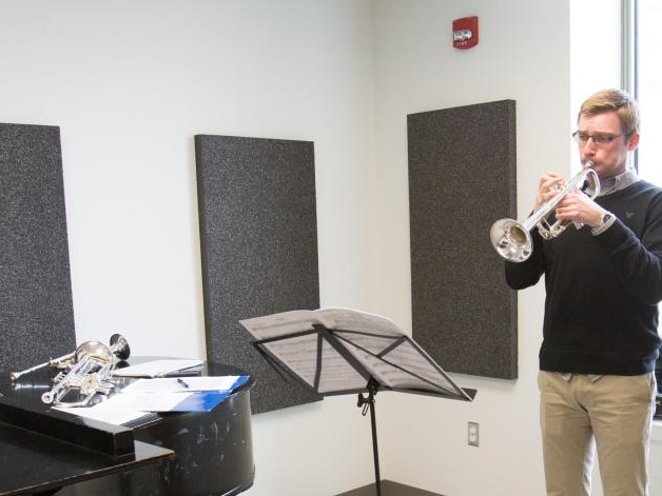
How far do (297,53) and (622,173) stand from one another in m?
1.71

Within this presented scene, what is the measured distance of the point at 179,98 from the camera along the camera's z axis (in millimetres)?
3053

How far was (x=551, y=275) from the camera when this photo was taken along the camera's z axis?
2346 millimetres

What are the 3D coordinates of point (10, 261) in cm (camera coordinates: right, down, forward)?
(-108, 5, 251)

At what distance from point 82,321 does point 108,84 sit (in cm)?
89

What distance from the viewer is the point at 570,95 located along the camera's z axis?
3131 millimetres

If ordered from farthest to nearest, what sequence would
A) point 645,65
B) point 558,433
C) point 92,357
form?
point 645,65 → point 558,433 → point 92,357

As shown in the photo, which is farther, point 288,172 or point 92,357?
point 288,172

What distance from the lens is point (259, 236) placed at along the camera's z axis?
10.9 feet

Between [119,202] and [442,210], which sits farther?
[442,210]

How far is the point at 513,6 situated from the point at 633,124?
1.26m

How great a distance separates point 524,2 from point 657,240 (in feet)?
4.86

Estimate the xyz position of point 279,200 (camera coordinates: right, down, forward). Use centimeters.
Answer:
(-23, -21, 339)

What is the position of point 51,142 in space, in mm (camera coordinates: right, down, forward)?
(-976, -368, 2612)

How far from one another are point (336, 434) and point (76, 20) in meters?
2.19

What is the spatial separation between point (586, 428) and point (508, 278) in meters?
0.49

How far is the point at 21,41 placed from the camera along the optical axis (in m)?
2.57

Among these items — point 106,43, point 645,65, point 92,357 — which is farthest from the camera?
point 645,65

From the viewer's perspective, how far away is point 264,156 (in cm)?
332

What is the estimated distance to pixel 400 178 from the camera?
373 cm

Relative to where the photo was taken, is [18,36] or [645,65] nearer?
[18,36]

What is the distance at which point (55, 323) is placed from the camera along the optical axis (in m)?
2.62

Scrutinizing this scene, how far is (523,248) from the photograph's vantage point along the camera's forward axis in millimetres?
2220
